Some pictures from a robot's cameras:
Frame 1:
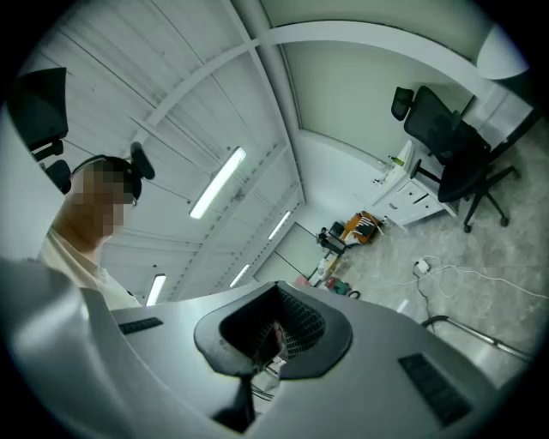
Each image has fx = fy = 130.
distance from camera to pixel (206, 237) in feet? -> 8 ft.
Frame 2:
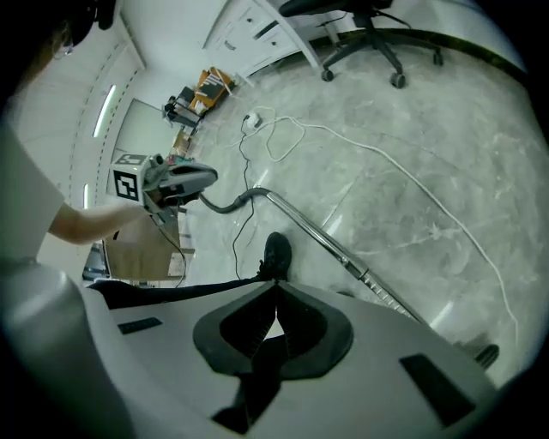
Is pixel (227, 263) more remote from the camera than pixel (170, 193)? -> Yes.
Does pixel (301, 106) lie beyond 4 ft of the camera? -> No.
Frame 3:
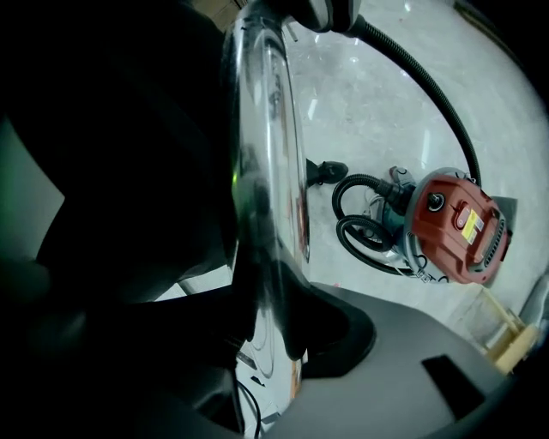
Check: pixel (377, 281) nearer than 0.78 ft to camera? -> No.
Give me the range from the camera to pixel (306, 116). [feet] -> 2 ft.
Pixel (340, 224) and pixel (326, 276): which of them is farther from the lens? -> Pixel (326, 276).
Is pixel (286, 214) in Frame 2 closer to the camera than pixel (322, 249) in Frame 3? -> Yes.
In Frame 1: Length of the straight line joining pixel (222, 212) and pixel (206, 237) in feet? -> 2 ft.
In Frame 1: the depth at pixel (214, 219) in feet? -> 8 ft.
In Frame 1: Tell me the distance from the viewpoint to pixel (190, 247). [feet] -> 8 ft.
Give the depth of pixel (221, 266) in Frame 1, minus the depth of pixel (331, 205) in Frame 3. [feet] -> 10 ft.
